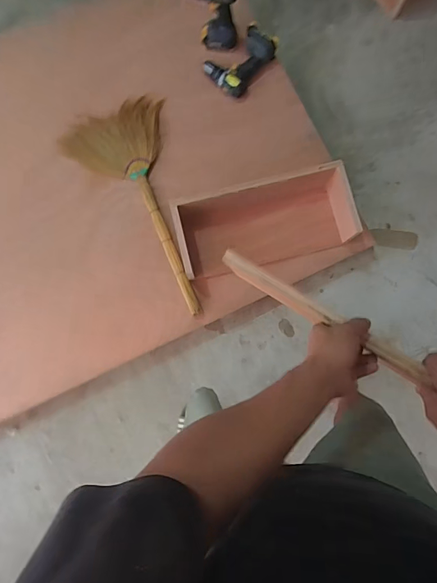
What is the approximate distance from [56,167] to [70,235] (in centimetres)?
25.9

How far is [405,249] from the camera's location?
1.302 metres

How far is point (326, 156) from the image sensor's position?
48.62 inches

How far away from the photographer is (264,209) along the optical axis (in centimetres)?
116.3

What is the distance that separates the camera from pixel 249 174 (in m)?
1.280

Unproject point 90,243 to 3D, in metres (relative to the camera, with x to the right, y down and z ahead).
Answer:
(-0.429, -0.161, 1.259)

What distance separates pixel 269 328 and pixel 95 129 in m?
0.906

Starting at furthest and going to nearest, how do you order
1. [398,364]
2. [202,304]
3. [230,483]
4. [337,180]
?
1. [202,304]
2. [337,180]
3. [398,364]
4. [230,483]

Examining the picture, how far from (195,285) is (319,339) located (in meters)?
0.779

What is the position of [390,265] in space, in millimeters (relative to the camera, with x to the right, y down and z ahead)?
(593, -88, 1298)

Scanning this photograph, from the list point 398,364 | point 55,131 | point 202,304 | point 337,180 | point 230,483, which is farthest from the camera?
point 55,131

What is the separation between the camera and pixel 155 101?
1247 millimetres

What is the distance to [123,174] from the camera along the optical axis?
125.5 cm

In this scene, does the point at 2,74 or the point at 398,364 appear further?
the point at 2,74

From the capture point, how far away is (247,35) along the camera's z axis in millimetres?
1247

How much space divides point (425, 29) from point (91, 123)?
4.492 feet

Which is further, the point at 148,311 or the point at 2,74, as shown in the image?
the point at 2,74

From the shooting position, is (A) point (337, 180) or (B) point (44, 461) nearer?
(A) point (337, 180)

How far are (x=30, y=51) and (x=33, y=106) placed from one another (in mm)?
238

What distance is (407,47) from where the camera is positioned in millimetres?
1370

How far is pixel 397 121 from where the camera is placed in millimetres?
1384

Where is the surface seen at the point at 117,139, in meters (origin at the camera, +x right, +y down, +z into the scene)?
(-0.339, -0.510, 1.265)

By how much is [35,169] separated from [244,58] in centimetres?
82.6
